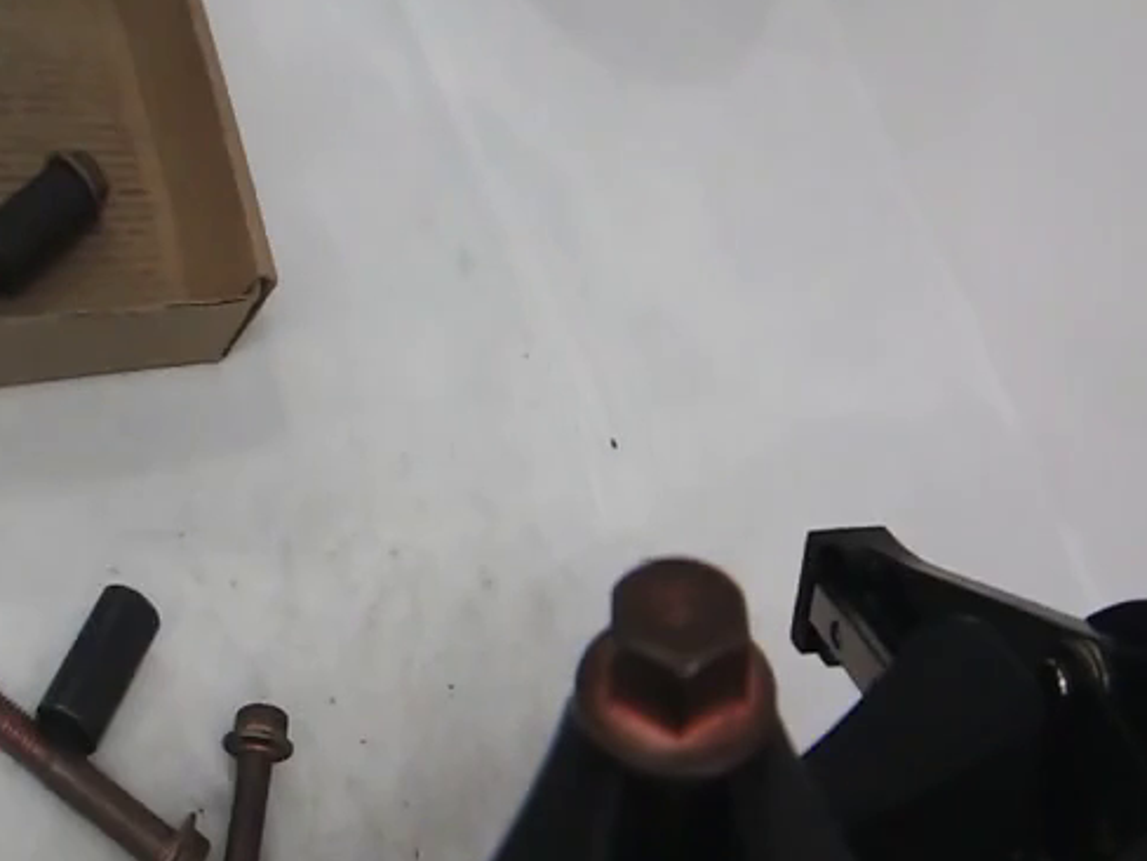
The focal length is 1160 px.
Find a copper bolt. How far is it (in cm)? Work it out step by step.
Location: (673, 683)
Edge pixels: (644, 769), (728, 580)
Span in the image = √((728 − 644)² + (769 − 580)²) = 207 px
Real span ≈ 1.8 cm
Depth = focal length × real span / span in the image = 1160 × 1.8 / 207 = 10.1 cm
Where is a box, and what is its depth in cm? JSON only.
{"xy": [62, 36], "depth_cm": 36.0}
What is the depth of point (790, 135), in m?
0.594
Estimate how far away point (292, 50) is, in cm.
41.4
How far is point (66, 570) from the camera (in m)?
0.300
